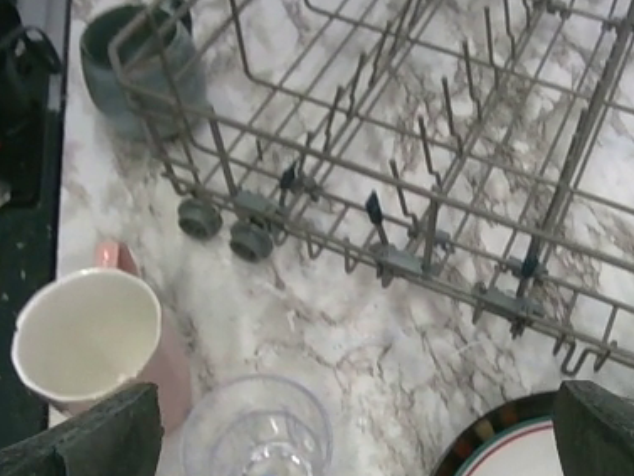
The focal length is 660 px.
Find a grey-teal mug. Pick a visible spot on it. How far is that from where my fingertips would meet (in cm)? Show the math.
Where the fingertips would meet: pixel (357, 394), depth ≈ 14.9 cm
Grey-teal mug: pixel (147, 61), depth ≈ 49.9 cm
Ahead = object depth − fingertip depth = 49.9 − 14.9 = 35.0 cm
Right of the fingertips ≈ -17.6 cm
Down from the fingertips ≈ -20.9 cm
Straight-line distance = √(ahead² + right² + down²) = √(35.0² + (-17.6)² + (-20.9)²) = 44.4 cm
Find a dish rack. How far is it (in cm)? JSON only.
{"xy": [570, 123], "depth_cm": 60.8}
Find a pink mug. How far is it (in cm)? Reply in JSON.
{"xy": [95, 333], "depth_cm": 41.0}
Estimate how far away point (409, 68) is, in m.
0.635
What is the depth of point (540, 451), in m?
0.424
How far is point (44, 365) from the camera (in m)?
0.375
